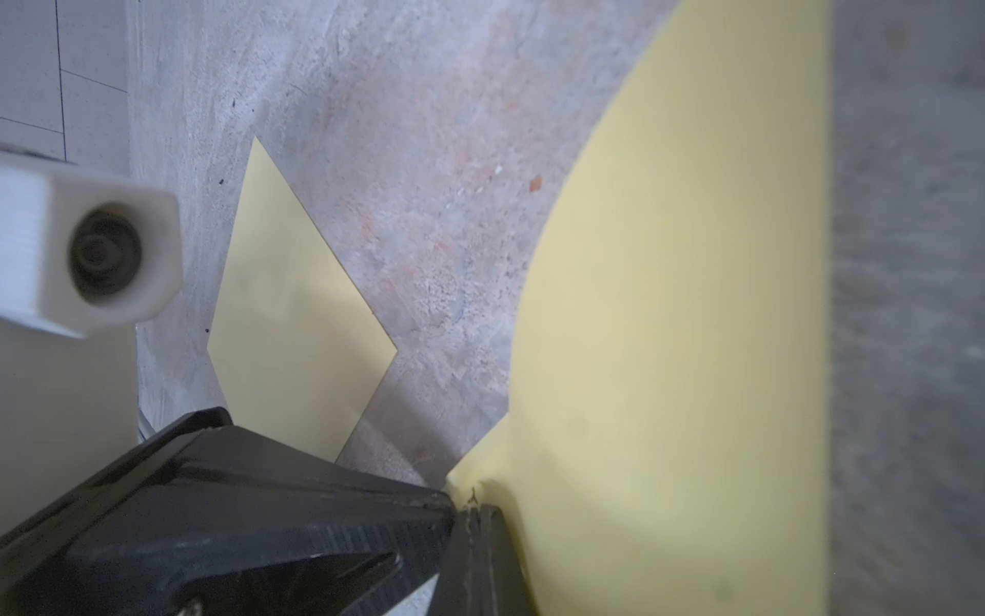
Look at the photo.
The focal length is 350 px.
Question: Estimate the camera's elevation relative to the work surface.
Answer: about 0.078 metres

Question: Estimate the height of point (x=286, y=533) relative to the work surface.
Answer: about 0.043 metres

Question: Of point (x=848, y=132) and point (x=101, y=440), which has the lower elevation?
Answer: point (x=848, y=132)

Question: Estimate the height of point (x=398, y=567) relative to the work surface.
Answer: about 0.018 metres

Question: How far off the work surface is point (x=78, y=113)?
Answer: about 0.029 metres

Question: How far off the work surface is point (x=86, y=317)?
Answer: about 0.070 metres

